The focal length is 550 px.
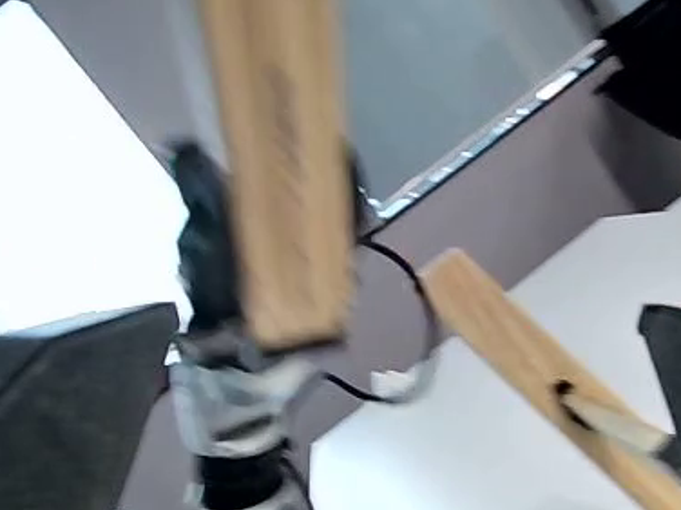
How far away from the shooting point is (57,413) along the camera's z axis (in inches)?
2.75

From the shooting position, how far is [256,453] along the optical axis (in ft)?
1.174

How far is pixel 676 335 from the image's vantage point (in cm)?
8.2

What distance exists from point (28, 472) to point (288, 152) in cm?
13.3

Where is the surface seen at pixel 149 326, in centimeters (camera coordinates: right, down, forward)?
(-3.1, 1.2, 9.1)

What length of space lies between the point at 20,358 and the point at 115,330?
0.014m

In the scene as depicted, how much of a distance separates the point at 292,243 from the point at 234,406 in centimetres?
18.2

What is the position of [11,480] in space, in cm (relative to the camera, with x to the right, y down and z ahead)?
(-3.7, 2.6, 6.5)

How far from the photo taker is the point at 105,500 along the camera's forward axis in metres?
0.079

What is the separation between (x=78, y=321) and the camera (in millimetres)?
82

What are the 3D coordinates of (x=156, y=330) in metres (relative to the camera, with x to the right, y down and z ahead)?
(-0.030, 0.013, 0.094)

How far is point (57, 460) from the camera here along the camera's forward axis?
0.070m

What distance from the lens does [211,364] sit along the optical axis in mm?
324

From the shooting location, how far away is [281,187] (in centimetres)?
18.7

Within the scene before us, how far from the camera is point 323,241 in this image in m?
0.193
